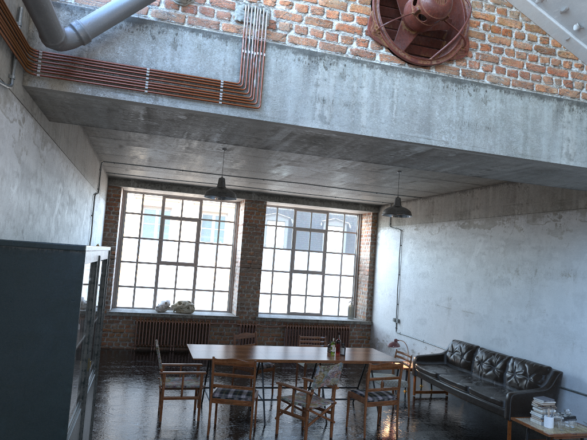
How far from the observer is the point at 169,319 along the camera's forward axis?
11861mm

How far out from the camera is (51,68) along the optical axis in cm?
377

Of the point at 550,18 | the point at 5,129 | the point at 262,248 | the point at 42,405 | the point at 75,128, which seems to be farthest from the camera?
the point at 262,248

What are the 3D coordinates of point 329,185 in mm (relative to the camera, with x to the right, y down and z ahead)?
(754, -717, 10692)

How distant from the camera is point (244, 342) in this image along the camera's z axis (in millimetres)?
12279

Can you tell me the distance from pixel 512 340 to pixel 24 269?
7500 millimetres

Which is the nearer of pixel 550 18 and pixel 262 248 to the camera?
pixel 550 18

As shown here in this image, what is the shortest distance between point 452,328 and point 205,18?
7.81m

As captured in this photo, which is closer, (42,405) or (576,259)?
(42,405)

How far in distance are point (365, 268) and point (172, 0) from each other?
10420mm

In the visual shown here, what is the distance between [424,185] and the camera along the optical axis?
32.0 feet

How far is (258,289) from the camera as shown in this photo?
12581 mm

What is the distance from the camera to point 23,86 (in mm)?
3738

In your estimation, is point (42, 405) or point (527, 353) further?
point (527, 353)

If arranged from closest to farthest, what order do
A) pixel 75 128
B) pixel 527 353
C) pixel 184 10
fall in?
1. pixel 184 10
2. pixel 75 128
3. pixel 527 353

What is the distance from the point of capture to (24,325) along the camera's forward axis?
10.3 ft

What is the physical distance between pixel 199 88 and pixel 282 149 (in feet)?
4.54

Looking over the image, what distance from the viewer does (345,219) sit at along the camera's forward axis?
1417 cm

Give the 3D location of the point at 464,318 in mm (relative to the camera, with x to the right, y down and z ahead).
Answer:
(3211, 1855, 9539)

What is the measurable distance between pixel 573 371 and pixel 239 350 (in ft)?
15.5

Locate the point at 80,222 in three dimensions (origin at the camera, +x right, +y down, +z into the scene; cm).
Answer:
(-317, 3, 757)

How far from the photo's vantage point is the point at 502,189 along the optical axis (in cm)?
884

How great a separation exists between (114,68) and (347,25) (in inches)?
81.1
